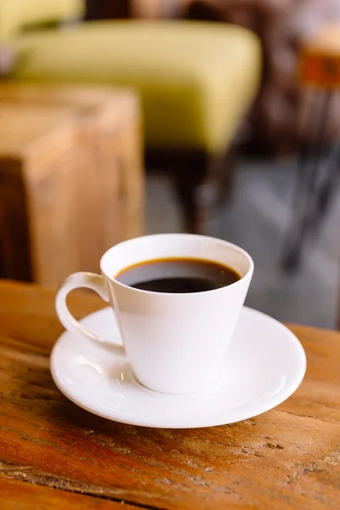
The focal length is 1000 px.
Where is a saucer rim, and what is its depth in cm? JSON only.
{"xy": [210, 390], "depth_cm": 58.0}
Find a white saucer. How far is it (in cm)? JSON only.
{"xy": [218, 405], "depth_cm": 56.3}
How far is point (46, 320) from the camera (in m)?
0.694
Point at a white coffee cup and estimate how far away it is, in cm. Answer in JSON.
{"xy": [164, 317], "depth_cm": 55.4}
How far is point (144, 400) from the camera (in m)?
0.568
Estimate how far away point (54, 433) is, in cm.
56.6
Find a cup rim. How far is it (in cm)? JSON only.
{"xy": [184, 236], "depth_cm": 62.2}
